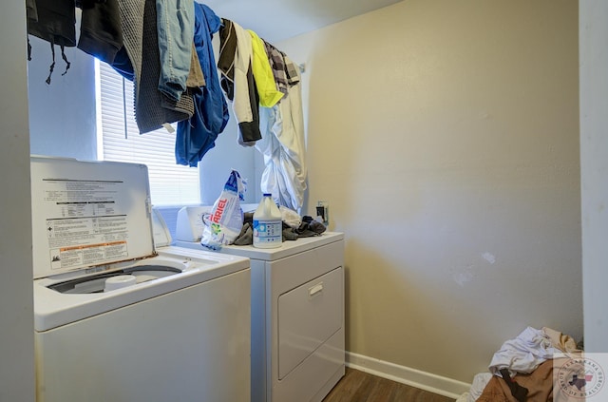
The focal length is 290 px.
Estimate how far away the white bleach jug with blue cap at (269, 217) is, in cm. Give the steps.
Opposite edges: (267, 193), (266, 248)
Actual span ≈ 27.1 cm
Apparent span = sqrt((267 - 266)^2 + (248 - 193)^2) = 55 px
Depth = focal length * actual span / apparent span = 290 * 27.1 / 55 = 142.9 cm
